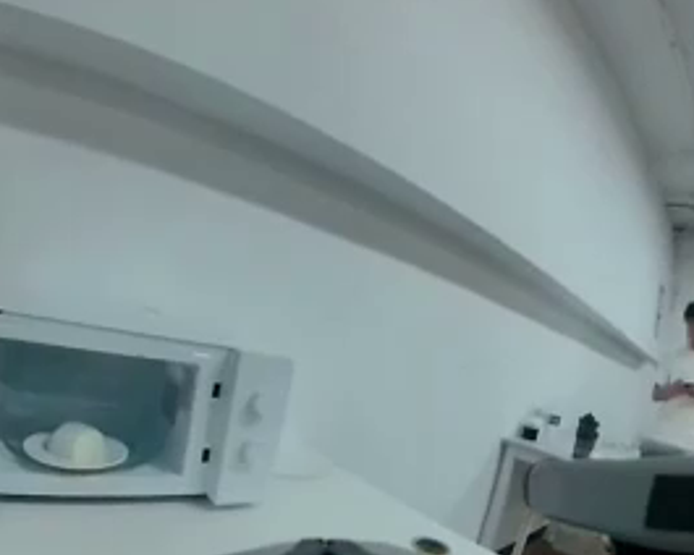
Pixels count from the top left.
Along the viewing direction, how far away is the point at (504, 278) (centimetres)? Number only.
152.9

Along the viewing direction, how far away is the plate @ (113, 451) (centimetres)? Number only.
49.0

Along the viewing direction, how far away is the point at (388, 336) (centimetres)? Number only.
113.2

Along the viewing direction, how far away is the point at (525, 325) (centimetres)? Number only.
165.6

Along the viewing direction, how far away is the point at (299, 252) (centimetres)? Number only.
94.9

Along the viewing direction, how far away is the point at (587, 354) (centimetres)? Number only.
222.1

